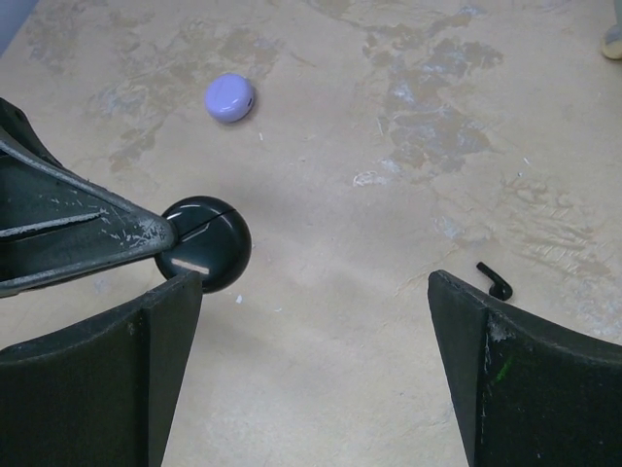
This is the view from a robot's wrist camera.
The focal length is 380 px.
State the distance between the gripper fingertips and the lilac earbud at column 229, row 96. 278 mm
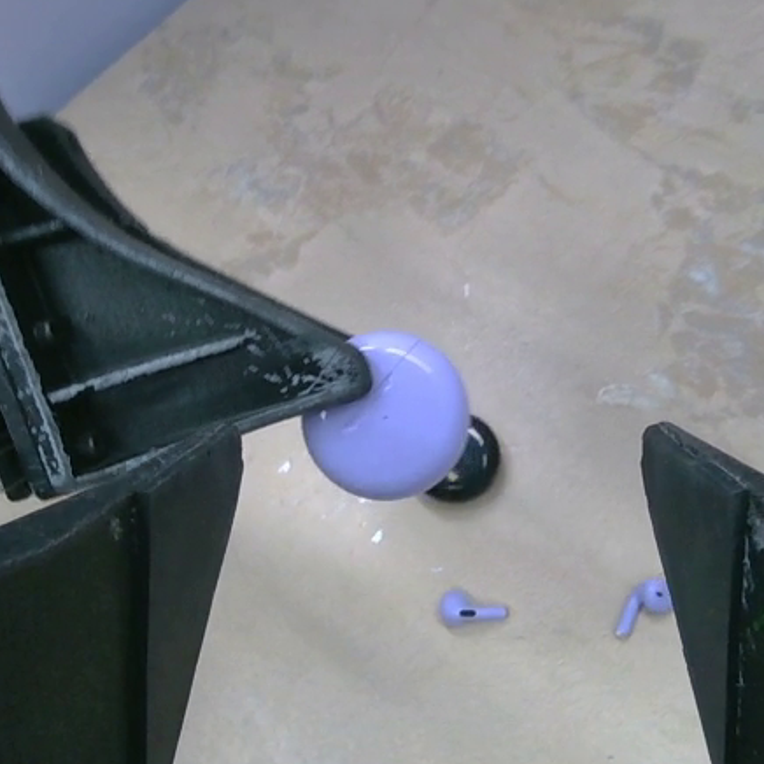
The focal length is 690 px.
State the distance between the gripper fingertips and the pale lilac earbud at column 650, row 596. 216 mm
